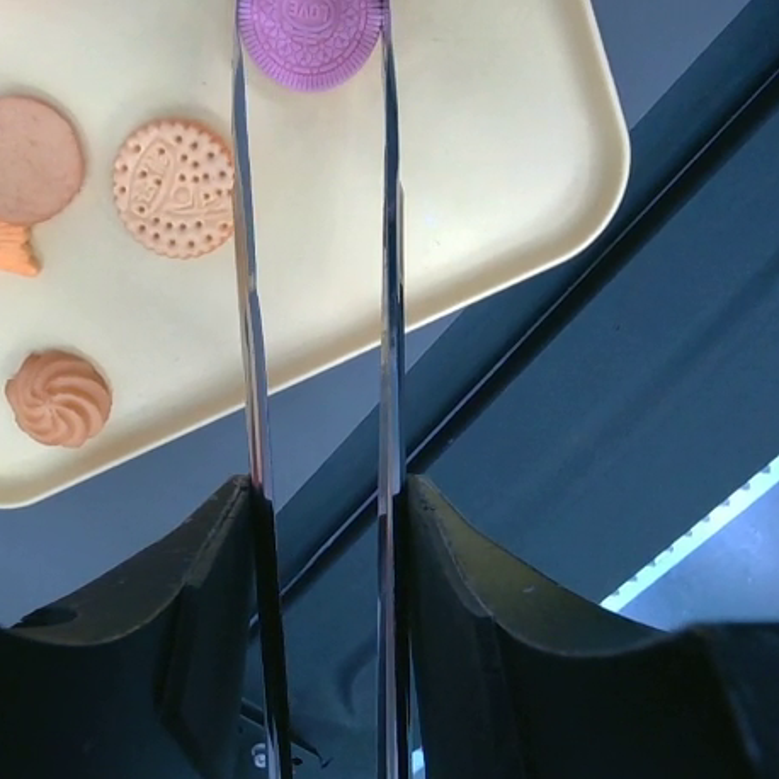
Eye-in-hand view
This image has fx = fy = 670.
Since the round orange cookie seen at (174,165) won't move, the tray seen at (514,131) must go to the left in the image to meet it.
The gripper backs away from the round tan cookie seen at (22,165) by moving to the right.
The way the orange swirl must go, vertically in the frame, to land at the pink cookie seen at (310,43) is up.
From the jaws, the orange swirl is off to the left as seen in the photo.
Horizontal move in the image needed to bring the pink cookie seen at (310,43) to the round tan cookie seen at (22,165): left.
